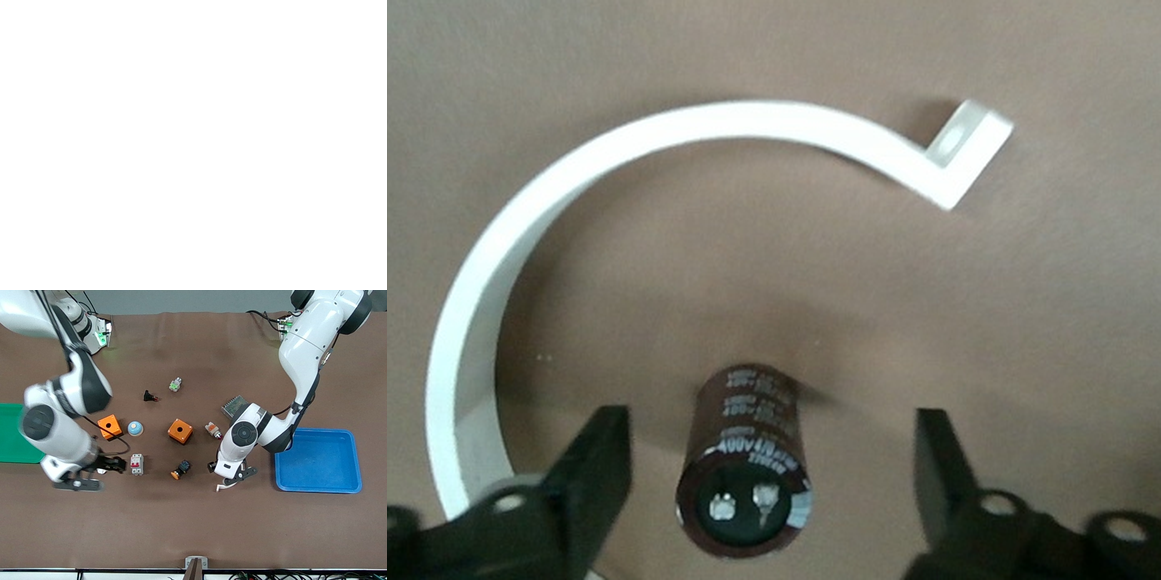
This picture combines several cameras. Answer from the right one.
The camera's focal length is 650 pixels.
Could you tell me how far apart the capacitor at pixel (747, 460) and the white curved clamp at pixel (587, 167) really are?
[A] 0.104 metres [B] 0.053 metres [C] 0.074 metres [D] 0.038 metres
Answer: C
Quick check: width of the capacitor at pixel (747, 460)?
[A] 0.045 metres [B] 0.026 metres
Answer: B
